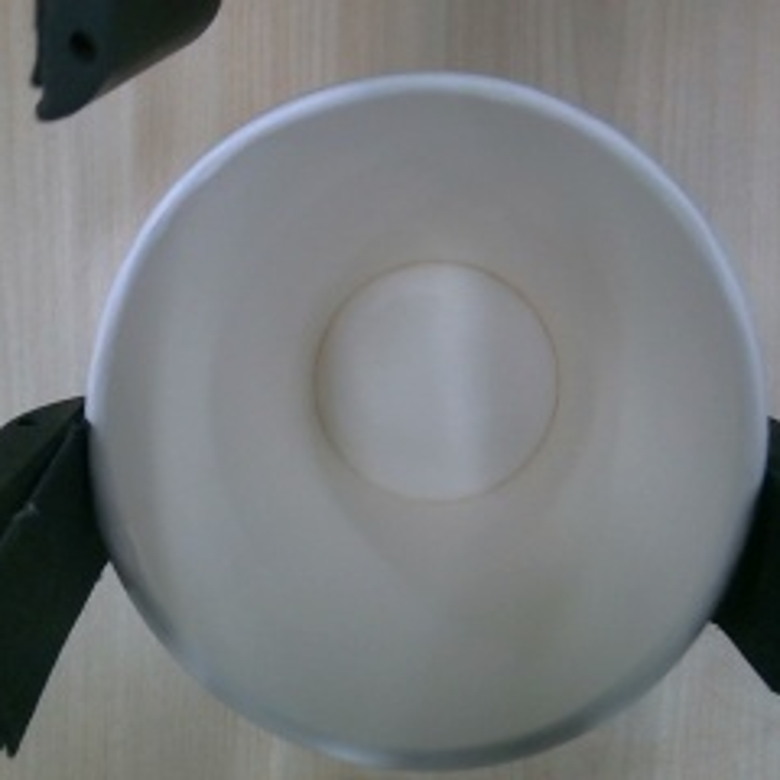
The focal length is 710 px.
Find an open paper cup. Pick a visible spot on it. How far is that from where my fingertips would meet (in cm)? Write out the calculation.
Where the fingertips would meet: at (376, 437), depth ≈ 11.4 cm
Open paper cup: at (424, 404), depth ≈ 11.3 cm
Forward = object depth − fingertip depth = 11.3 − 11.4 = -0.1 cm
Right of the fingertips ≈ 0.8 cm
Down from the fingertips ≈ -0.5 cm
Distance = √(forward² + right² + down²) = √((-0.1)² + 0.8² + (-0.5)²) = 0.9 cm
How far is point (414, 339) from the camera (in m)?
0.111
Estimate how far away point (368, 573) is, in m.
0.095
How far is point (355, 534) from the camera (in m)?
0.100
